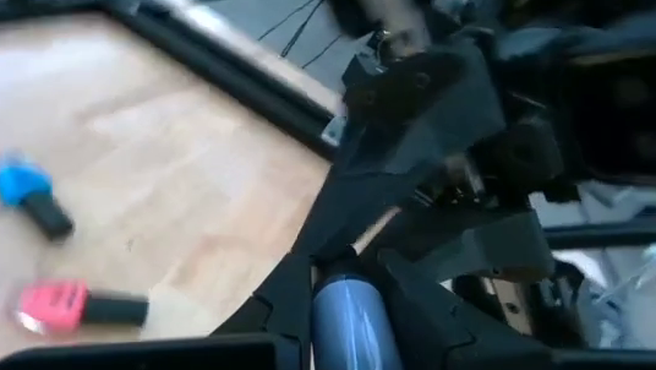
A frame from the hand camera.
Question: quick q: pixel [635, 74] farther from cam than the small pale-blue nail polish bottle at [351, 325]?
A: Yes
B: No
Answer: A

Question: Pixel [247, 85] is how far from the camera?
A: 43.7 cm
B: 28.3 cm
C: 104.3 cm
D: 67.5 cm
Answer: A

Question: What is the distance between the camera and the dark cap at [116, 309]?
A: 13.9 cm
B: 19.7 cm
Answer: B

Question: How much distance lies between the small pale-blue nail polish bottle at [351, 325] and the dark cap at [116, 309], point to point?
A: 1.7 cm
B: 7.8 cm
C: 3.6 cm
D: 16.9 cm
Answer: D

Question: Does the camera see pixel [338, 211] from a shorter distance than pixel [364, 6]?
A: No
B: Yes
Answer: B

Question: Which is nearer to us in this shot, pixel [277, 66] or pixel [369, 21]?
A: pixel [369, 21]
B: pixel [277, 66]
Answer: A

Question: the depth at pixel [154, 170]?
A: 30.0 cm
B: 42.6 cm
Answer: A

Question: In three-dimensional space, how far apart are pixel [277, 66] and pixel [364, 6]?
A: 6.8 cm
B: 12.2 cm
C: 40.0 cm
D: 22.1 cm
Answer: C

